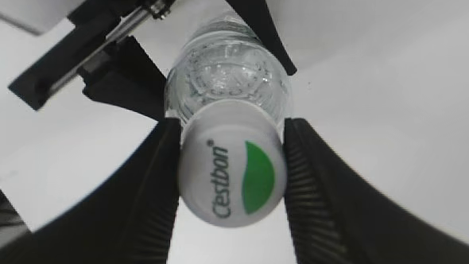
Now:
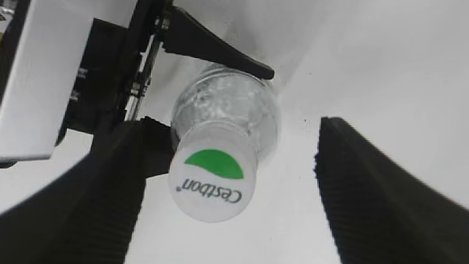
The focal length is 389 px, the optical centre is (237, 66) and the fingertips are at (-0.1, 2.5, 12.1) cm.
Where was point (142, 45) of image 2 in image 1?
out of view
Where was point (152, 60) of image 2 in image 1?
out of view
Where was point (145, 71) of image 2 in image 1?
out of view
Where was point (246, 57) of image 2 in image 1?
[278, 39]
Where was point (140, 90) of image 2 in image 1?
[161, 11]
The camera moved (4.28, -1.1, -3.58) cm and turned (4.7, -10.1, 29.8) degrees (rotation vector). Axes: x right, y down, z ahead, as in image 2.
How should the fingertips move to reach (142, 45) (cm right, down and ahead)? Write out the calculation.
Match in image 1: out of view, so can't triangulate
Depth ≈ 22.0 cm
Right of the camera = (x − centre x) × depth ÷ focal length = (142 − 237) × 22.0 ÷ 389 = -5.4 cm
Down from the camera = (y − centre y) × depth ÷ focal length = (45 − 66) × 22.0 ÷ 389 = -1.2 cm
From the fingertips = (right, down, depth) − fingertips = (-5.4, -1.2, 22.0) − (-0.1, 2.5, 12.1) = (-5.3, -3.7, 9.9) cm
Would the fingertips close on that exact spot? no
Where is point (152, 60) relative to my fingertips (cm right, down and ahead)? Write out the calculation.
Match in image 1: out of view, so can't triangulate
Depth ≈ 22.4 cm
Right of the camera = (x − centre x) × depth ÷ focal length = (152 − 237) × 22.4 ÷ 389 = -4.9 cm
Down from the camera = (y − centre y) × depth ÷ focal length = (60 − 66) × 22.4 ÷ 389 = -0.3 cm
From the fingertips = (right, down, depth) − fingertips = (-4.9, -0.3, 22.4) − (-0.1, 2.5, 12.1) = (-4.8, -2.8, 10.3) cm
Would the fingertips close on that exact spot? no
